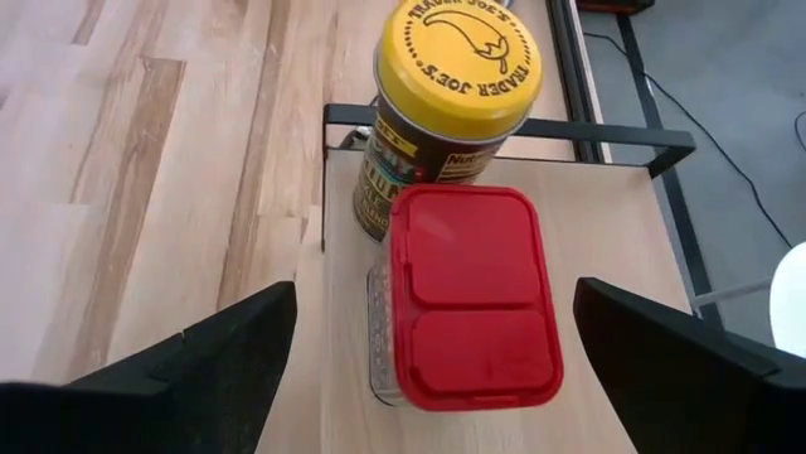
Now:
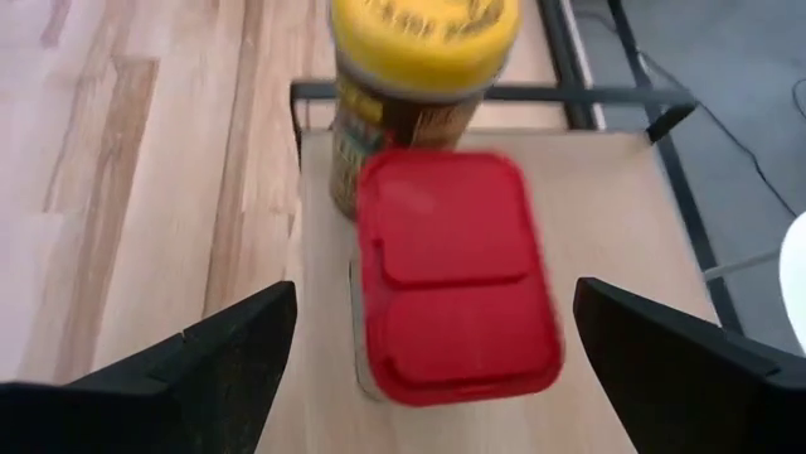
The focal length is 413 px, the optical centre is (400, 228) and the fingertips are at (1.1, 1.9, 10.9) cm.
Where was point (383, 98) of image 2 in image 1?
[419, 142]
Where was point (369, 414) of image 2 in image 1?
[379, 415]
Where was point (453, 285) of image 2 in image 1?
[471, 308]
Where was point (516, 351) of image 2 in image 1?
[524, 368]
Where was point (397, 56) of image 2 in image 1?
[435, 106]
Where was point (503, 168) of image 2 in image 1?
[518, 204]
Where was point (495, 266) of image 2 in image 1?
[508, 293]
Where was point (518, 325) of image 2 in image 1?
[526, 346]
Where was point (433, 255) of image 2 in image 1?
[455, 280]
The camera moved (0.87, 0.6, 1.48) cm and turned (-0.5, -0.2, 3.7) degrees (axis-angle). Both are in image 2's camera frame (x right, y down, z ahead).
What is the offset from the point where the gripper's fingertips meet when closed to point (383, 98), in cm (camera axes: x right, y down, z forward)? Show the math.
Same point in image 1: (419, 142)
Lens distortion: small
Corrected for the turn = (419, 142) rotated by (0.5, 0.2, -3.7) degrees = (415, 137)
Disparity in y = 137 - 98 = 39 px
Pixels from centre = 137 - 228 = -91 px
Depth = (focal length * move down - pixels from centre * move ahead) / disparity = (413 * 0.6 - (-91) * 1.48) / 39 = (247.8 - (-134.68)) / 39 = 382.48 / 39 = 9.8 cm
Right of the camera = (x - centre x) * depth / focal length = (383 - 400) * 9.8 / 413 = -0.4 cm
Down from the camera = (y - centre y) * depth / focal length = (98 - 228) * 9.8 / 413 = -3.1 cm
From the fingertips = (right, down, depth) - fingertips = (-0.4, -3.1, 9.8) - (1.1, 1.9, 10.9) = (-1.5, -5.0, -1.1) cm
Between the fingers? no
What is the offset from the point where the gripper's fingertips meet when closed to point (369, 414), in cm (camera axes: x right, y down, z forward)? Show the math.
Same point in image 1: (379, 415)
Lens distortion: small
Corrected for the turn = (379, 415) rotated by (0.5, 0.2, -3.7) degrees = (392, 412)
Disparity in x = 392 - 369 = 23 px
Pixels from centre = 392 - 400 = -8 px
Depth = (focal length * move right - pixels from centre * move ahead) / disparity = (413 * 0.87 - (-8) * 1.48) / 23 = (359.31 - (-11.84)) / 23 = 371.15 / 23 = 16.1 cm
Right of the camera = (x - centre x) * depth / focal length = (369 - 400) * 16.1 / 413 = -1.2 cm
Down from the camera = (y - centre y) * depth / focal length = (414 - 228) * 16.1 / 413 = 7.3 cm
From the fingertips = (right, down, depth) - fingertips = (-1.2, 7.3, 16.1) - (1.1, 1.9, 10.9) = (-2.3, 5.4, 5.2) cm
Between the fingers? no
